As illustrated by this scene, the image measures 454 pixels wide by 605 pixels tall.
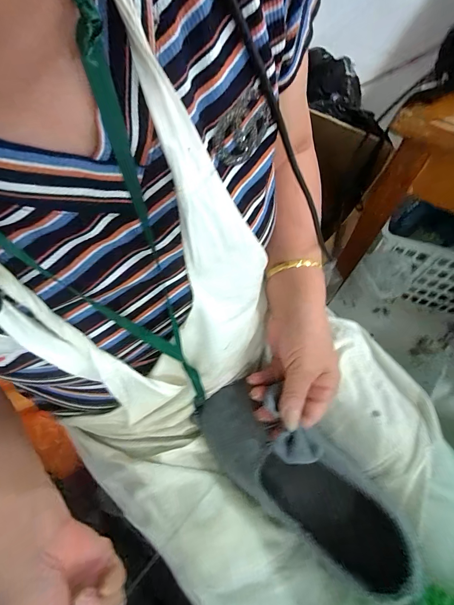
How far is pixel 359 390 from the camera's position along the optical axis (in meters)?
0.332

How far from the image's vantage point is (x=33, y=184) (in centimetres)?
14.2

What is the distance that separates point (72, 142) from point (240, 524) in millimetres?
340

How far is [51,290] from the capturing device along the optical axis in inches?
6.78

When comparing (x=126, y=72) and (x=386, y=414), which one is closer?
(x=126, y=72)

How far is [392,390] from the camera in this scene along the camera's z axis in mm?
344

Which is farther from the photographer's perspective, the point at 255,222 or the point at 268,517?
the point at 268,517

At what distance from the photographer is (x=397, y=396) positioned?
341 mm

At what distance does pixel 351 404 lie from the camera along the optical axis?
32.2 cm

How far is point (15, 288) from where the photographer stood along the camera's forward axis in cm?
15.4

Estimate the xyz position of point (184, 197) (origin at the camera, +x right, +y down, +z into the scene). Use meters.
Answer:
(-0.024, -0.059, 0.169)

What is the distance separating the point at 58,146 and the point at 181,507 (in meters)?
0.330

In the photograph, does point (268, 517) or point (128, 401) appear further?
point (268, 517)

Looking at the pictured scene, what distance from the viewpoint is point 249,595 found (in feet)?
0.878

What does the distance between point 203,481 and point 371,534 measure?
163mm

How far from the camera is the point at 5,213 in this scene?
14.2cm

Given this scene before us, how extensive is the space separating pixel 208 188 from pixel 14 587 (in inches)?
12.48

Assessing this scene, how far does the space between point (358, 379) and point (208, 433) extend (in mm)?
179

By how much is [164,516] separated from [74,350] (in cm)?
22.6

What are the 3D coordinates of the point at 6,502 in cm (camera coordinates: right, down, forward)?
(-18.0, 16.3, 24.2)

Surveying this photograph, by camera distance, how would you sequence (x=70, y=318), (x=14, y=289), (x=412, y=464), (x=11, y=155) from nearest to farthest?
(x=11, y=155), (x=14, y=289), (x=70, y=318), (x=412, y=464)

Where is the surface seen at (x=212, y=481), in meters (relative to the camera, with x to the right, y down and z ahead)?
(-0.015, 0.187, 0.312)

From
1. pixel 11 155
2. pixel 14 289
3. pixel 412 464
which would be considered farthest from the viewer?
pixel 412 464
